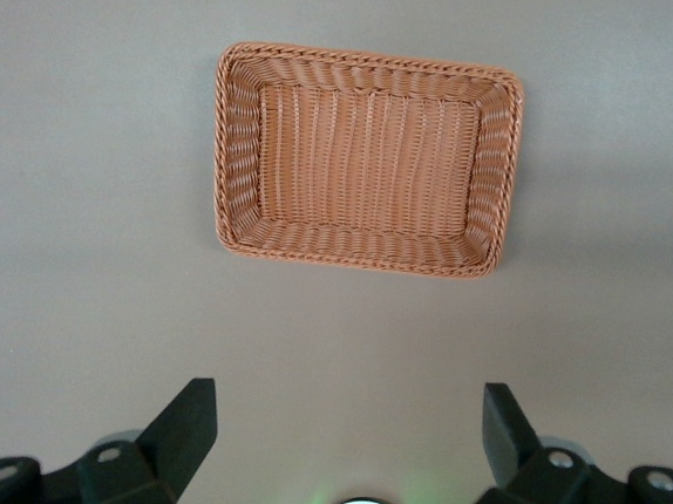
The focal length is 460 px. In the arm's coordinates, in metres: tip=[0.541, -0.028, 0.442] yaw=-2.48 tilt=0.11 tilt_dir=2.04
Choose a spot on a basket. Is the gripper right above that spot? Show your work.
Basket: pixel (360, 159)
Going straight down, the gripper lands at: (378, 216)
Error right in the image ≈ -0.021 m
Error up in the image ≈ 0.074 m
Image right, in the arm's axes = (cos(yaw), sin(yaw)) = (cos(-2.48), sin(-2.48)) = (-0.789, -0.614)
Image up, in the arm's axes = (-sin(yaw), cos(yaw)) = (0.614, -0.789)
Move = error right * image right + error up * image up = -0.021 * (-0.789, -0.614) + 0.074 * (0.614, -0.789) = (0.062, -0.045) m
Target = tip + move = (0.541, -0.028) + (0.062, -0.045) = (0.603, -0.073) m
Distance to move = sqrt(0.062^2 + (-0.045)^2) = 0.077 m
Lined up (within 0.02 m)? 0.077 >= 0.02, so no
